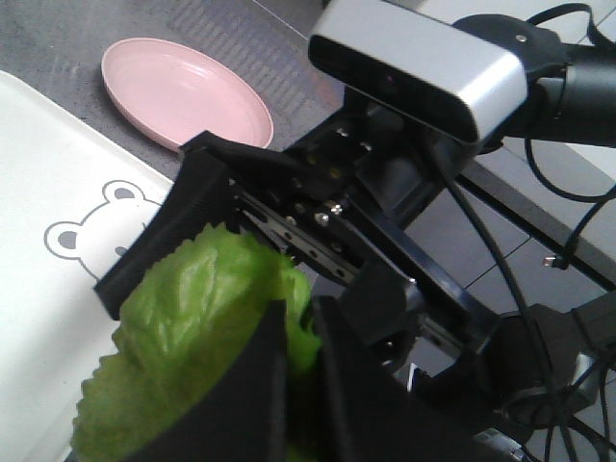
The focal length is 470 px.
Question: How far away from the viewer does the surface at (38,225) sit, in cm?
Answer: The depth is 35.4 cm.

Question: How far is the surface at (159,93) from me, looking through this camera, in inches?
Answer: 21.0 in from the camera.

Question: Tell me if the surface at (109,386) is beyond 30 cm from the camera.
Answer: No

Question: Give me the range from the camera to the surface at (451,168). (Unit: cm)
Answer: The depth is 22.7 cm.

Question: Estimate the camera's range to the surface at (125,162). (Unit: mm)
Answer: Roughly 435 mm from the viewpoint.

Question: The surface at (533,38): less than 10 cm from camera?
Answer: No

